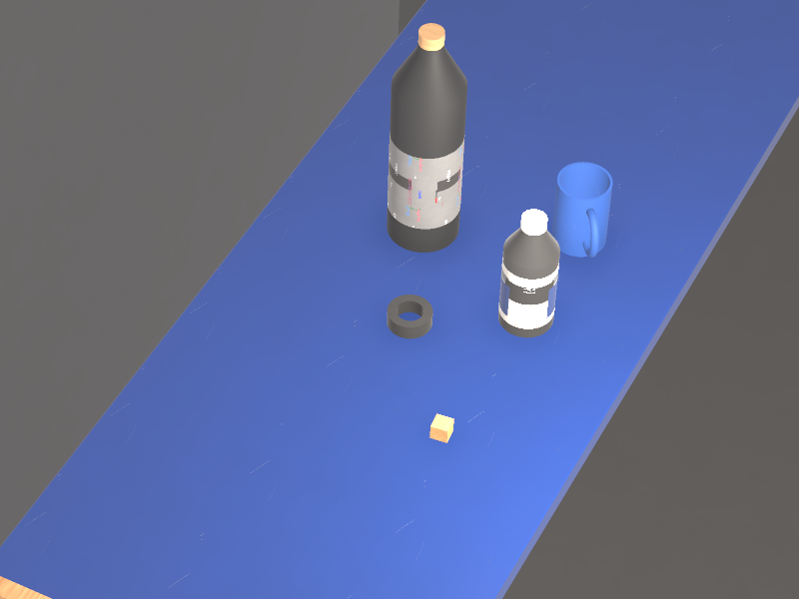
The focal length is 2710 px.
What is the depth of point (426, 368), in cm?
313.0
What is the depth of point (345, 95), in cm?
430.3
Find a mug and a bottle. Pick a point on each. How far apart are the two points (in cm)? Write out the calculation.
Mug: pixel (582, 209), depth ~ 320.4 cm
Bottle: pixel (529, 278), depth ~ 309.6 cm
Difference in the image plane ~ 10.7 cm
Depth difference = 320.4 - 309.6 = 10.8 cm
Total distance = sqrt(difference in the image plane**2 + depth difference**2) = sqrt(10.7**2 + 10.8**2) = 15.2 cm
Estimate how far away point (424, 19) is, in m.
3.56
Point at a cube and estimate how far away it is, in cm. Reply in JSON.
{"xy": [441, 428], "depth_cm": 304.0}
